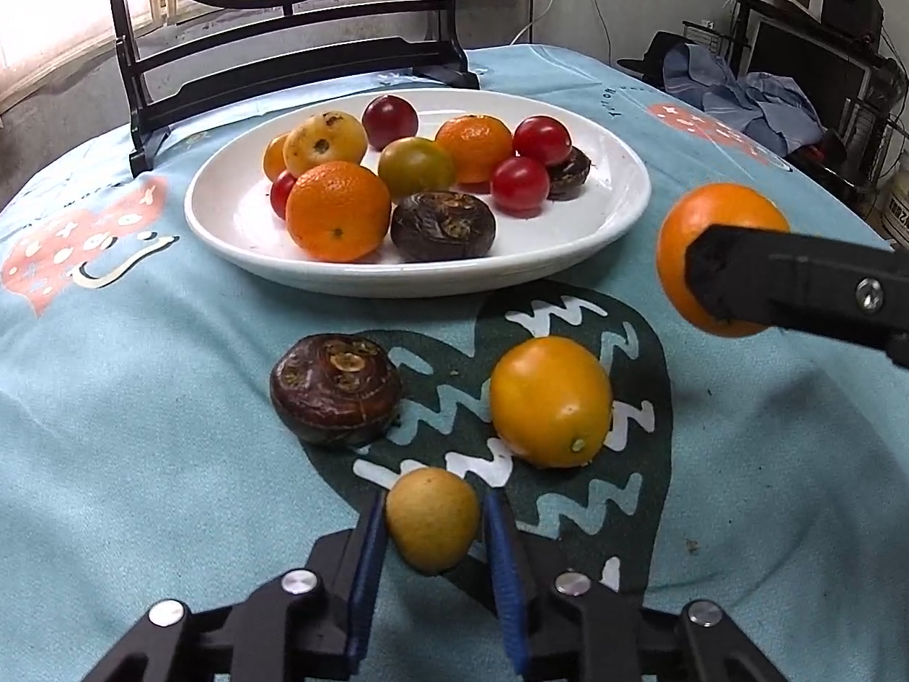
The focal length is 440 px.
The small yellowish fruit near 432,528 — how wide is it in reality?
A: 5.3 cm B: 2.6 cm C: 10.8 cm
Answer: B
The yellow tomato near 550,400 width?
A: 1.5 cm B: 5.4 cm C: 2.3 cm D: 3.5 cm
Answer: D
What's the 3D distance the counter near 73,434 to the yellow tomato near 550,400?
A: 31.4 cm B: 18.2 cm C: 54.3 cm
Answer: B
Give me the depth of the small yellowish fruit near 432,528.
A: 10.7 cm B: 15.9 cm
Answer: A
